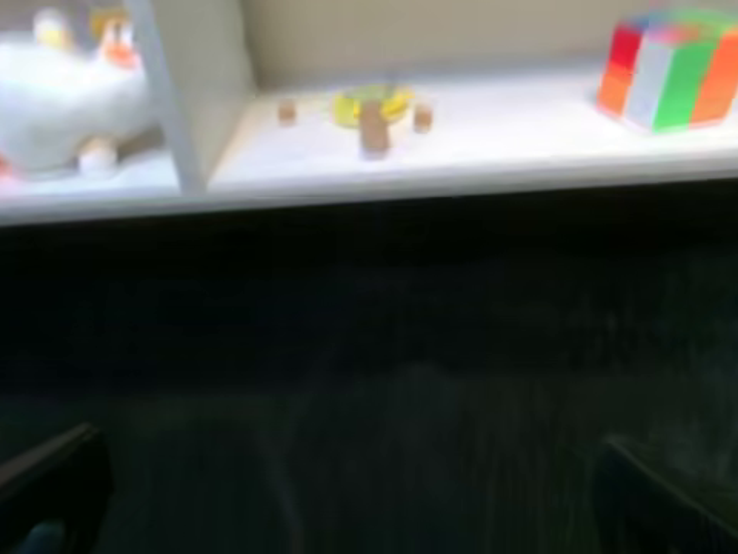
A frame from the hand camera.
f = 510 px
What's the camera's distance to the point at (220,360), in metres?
Roughly 0.286 metres
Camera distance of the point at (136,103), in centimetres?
Roughly 28.5 centimetres
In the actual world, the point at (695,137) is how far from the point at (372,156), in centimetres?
Roughly 17.7 centimetres
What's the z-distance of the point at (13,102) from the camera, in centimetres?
Roughly 26.9 centimetres
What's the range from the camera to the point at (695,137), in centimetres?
Roughly 28.1 centimetres
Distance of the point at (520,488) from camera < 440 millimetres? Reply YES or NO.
YES
